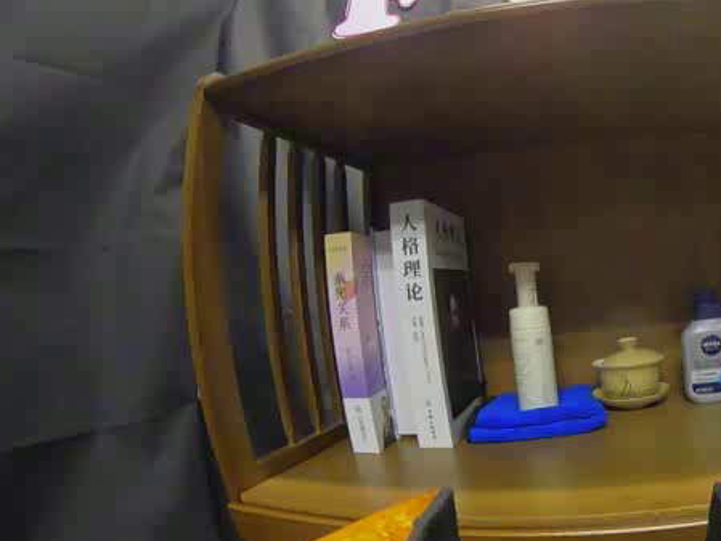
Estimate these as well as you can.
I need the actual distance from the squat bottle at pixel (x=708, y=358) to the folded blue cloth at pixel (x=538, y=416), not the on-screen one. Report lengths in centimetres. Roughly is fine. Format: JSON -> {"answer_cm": 20}
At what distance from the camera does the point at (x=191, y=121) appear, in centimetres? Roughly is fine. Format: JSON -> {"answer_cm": 43}
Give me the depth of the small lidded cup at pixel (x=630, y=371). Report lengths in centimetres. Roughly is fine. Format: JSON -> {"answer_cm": 48}
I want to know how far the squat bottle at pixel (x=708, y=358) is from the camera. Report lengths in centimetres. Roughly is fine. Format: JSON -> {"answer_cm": 44}
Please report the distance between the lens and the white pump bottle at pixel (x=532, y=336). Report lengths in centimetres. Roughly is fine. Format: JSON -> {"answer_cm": 52}
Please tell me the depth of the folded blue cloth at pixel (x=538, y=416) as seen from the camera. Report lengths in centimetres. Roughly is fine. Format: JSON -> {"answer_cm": 46}
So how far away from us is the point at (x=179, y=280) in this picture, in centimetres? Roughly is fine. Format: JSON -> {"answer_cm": 101}
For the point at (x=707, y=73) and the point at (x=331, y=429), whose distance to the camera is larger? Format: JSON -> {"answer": "point at (x=331, y=429)"}
